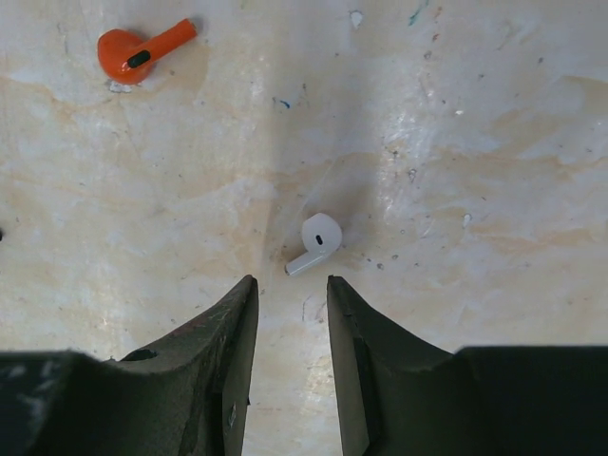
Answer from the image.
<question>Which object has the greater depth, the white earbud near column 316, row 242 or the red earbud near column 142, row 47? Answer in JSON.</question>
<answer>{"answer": "white earbud"}</answer>
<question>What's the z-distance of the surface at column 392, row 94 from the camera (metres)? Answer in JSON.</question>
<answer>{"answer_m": 0.126}</answer>
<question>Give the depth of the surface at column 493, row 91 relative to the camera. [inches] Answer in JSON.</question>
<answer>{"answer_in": 4.8}</answer>
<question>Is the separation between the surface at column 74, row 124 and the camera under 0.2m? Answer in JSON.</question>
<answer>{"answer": true}</answer>
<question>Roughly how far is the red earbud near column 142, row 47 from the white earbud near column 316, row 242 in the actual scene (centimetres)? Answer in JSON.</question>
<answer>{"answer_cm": 9.2}</answer>
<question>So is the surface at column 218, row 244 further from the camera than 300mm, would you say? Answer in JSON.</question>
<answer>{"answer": false}</answer>
